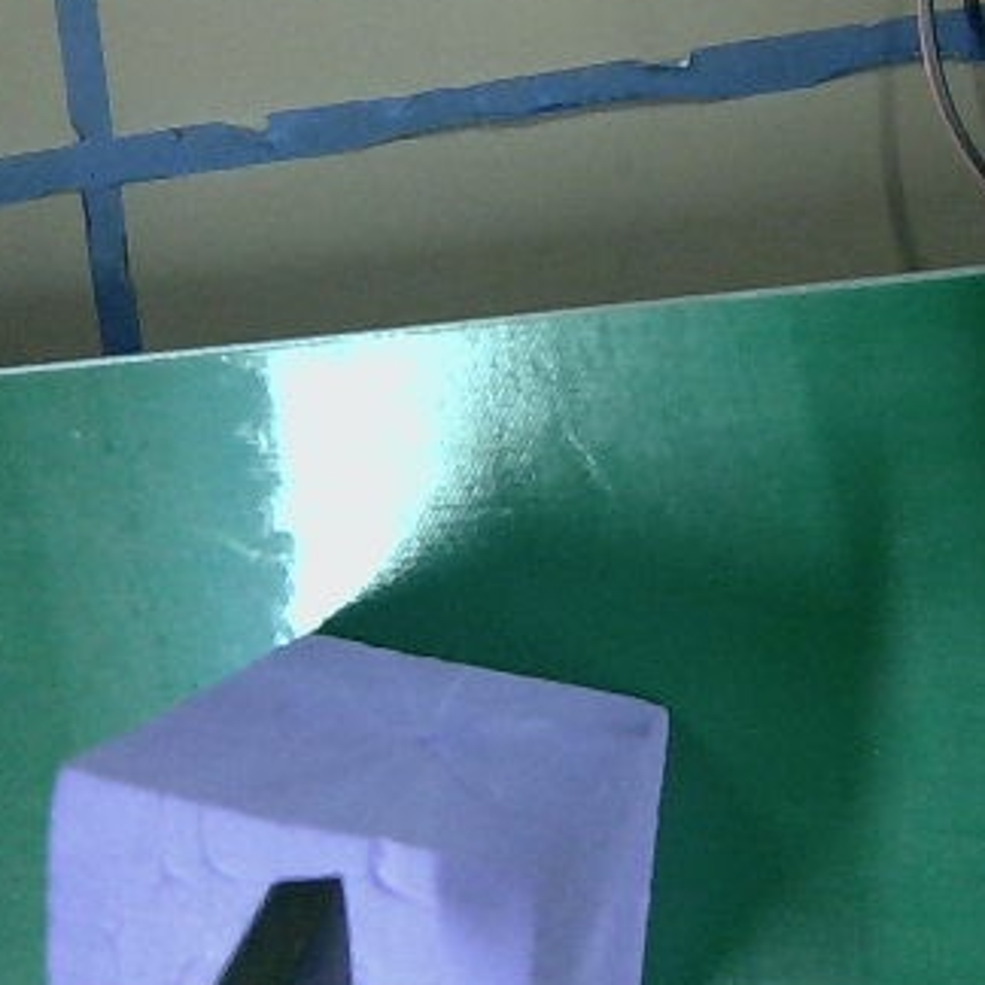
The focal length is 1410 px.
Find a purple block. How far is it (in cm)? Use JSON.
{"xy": [372, 892], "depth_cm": 16.0}
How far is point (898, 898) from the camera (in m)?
0.197
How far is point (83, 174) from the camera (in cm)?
29.9
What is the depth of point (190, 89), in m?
0.291
